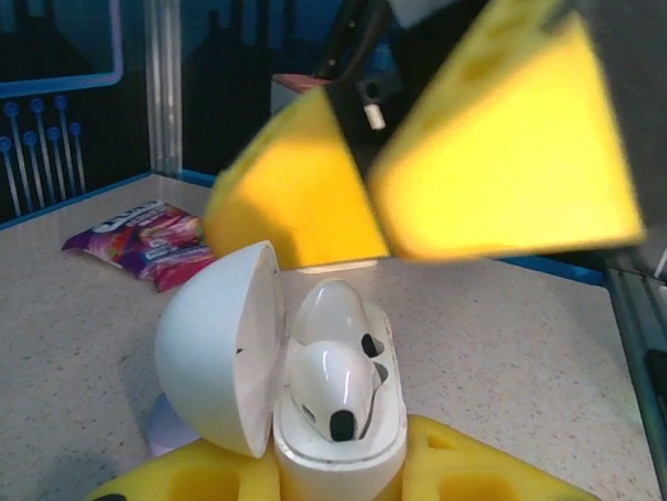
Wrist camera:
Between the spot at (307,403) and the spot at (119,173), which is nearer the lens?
the spot at (307,403)
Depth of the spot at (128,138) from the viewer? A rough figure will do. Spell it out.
eighty centimetres
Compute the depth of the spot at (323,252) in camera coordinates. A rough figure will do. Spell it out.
fourteen centimetres
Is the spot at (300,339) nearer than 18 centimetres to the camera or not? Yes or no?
yes
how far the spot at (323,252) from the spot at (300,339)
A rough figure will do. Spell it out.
six centimetres
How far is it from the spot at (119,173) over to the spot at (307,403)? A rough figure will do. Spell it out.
eighty-two centimetres
